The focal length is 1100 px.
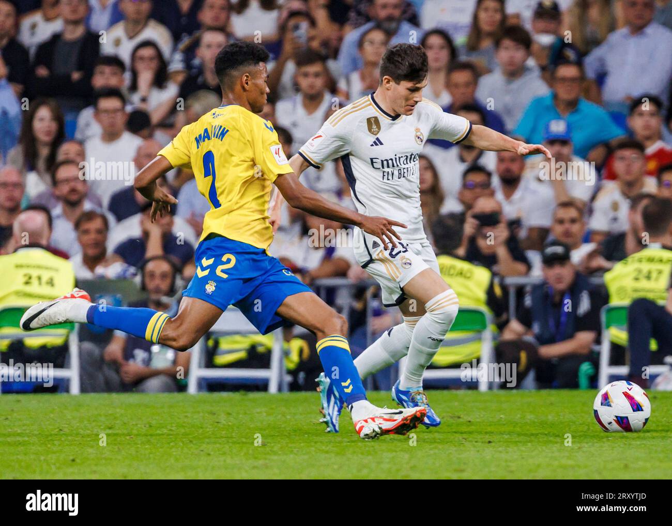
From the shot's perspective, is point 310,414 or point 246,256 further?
point 310,414

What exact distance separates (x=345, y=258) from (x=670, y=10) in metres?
5.20

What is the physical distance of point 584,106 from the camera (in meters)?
12.9

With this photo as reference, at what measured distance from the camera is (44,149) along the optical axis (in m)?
13.4

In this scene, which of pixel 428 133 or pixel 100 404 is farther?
pixel 100 404

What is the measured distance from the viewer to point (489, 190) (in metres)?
12.3

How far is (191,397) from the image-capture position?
1099cm

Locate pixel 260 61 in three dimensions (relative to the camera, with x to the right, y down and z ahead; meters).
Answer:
(-0.46, -1.24, 6.76)

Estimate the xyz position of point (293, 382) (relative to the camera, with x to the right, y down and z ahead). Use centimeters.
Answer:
(-45, 129, 1190)

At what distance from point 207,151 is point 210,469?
80.9 inches

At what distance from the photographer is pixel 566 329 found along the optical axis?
11.4 metres

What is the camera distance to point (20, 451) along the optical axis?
6562 mm

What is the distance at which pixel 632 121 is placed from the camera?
1288cm

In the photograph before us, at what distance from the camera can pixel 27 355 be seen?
11.5 meters

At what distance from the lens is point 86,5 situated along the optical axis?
1420cm

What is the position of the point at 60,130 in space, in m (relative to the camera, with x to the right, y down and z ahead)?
(-3.34, -1.61, 13.38)

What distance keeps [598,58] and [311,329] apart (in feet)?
26.3

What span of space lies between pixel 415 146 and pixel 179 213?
5824 millimetres

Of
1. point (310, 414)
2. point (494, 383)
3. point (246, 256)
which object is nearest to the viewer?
point (246, 256)

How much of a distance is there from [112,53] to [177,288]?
3874 millimetres

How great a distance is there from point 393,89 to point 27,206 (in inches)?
261
